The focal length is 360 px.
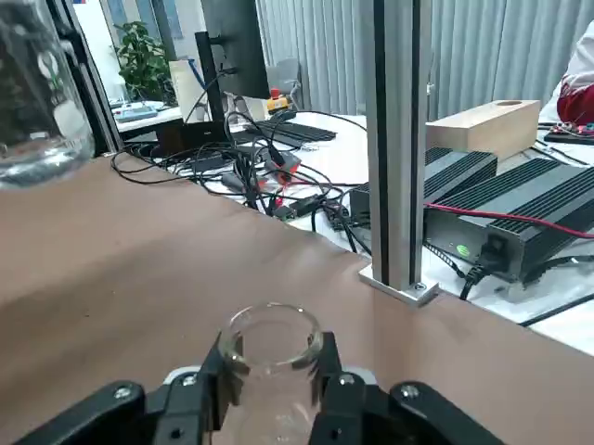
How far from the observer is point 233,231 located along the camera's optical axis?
0.578m

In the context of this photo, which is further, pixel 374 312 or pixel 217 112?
pixel 217 112

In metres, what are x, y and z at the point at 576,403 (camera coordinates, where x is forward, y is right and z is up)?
(0.257, 0.200, -0.129)

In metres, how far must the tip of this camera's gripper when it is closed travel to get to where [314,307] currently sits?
0.234

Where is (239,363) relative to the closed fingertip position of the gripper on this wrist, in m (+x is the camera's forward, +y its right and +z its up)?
(-0.033, -0.011, 0.007)

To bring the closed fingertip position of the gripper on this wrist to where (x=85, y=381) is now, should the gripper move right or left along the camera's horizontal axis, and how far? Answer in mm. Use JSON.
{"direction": "left", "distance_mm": 188}

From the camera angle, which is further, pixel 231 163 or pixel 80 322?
pixel 231 163

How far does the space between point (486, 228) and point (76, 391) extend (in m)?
0.435

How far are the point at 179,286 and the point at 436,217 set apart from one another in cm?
33.3

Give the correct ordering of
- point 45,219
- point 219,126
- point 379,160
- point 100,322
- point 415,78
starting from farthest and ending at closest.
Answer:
point 219,126 > point 45,219 > point 100,322 > point 379,160 > point 415,78

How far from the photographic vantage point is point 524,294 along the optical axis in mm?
369

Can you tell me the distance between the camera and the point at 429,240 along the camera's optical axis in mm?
466

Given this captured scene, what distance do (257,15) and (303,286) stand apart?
75.5 cm

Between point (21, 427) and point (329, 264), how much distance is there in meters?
0.332

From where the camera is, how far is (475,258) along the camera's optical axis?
1.342 feet

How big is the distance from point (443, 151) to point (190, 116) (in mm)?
1115

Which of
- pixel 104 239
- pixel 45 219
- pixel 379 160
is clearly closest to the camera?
pixel 379 160

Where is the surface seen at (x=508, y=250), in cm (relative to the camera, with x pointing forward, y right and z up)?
(37.4, 22.0, -2.8)

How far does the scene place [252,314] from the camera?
0.487ft

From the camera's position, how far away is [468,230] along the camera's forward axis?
16.10 inches

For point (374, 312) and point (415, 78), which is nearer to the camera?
point (415, 78)

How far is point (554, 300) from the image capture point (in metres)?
0.355

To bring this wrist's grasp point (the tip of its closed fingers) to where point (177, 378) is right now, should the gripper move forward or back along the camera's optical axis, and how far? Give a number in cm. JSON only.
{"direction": "back", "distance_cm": 4.5}

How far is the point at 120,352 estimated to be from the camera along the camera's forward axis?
0.358 m

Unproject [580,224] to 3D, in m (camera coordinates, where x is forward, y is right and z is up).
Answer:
(0.407, 0.323, -0.001)

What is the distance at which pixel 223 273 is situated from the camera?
46.8 centimetres
